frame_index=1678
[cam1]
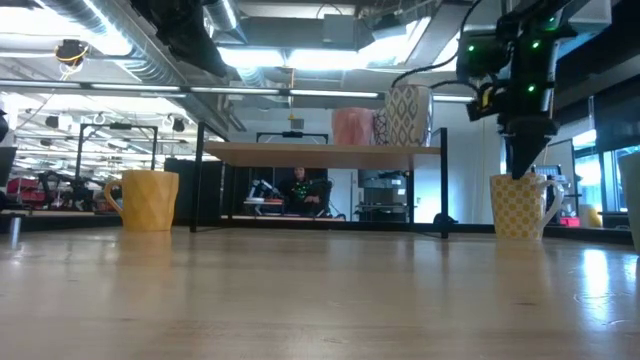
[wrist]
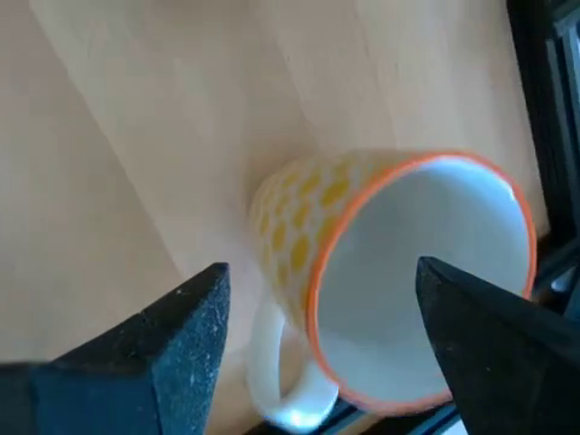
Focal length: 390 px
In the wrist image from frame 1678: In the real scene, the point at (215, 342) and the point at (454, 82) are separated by twenty-two centimetres, point to point.
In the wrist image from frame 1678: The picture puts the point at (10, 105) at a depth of sixteen centimetres.
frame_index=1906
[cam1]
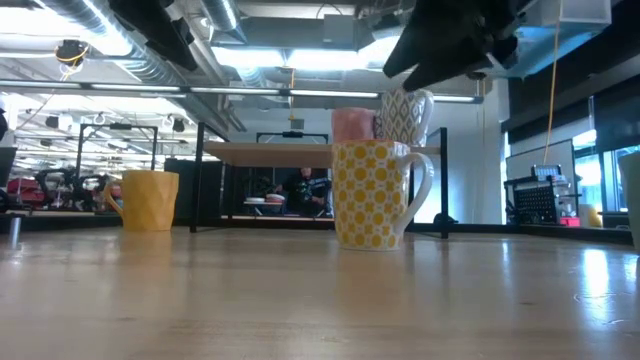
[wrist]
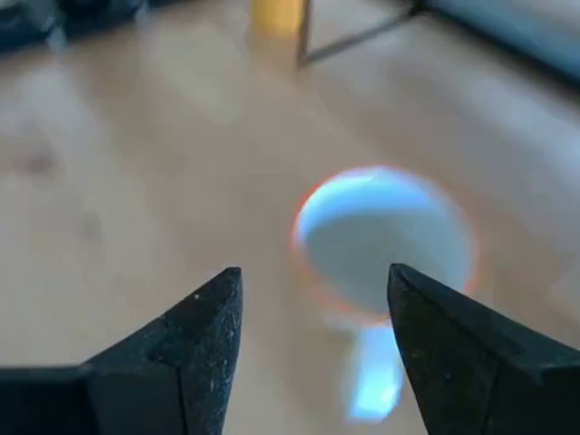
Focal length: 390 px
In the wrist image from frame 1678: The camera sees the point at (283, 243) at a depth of thirteen centimetres.
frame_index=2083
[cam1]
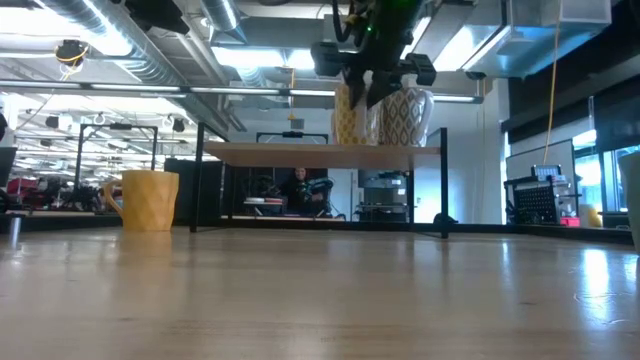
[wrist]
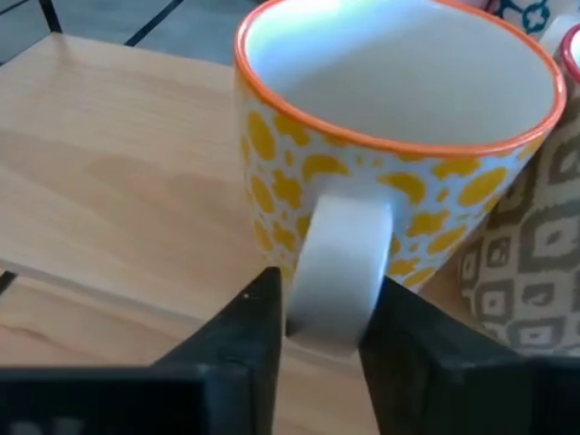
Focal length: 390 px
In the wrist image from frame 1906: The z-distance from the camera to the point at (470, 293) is twenty-eight centimetres.
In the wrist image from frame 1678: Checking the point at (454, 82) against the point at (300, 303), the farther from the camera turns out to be the point at (454, 82).
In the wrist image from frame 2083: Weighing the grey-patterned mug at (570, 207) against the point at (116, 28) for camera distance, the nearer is the grey-patterned mug at (570, 207).
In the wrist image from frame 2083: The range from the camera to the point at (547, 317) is thirteen centimetres.
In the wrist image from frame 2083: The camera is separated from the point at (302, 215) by ten centimetres.
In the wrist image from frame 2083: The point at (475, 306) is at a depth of sixteen centimetres.
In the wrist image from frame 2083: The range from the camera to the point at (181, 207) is twenty centimetres.
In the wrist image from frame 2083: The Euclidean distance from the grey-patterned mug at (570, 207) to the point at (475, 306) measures seven centimetres.
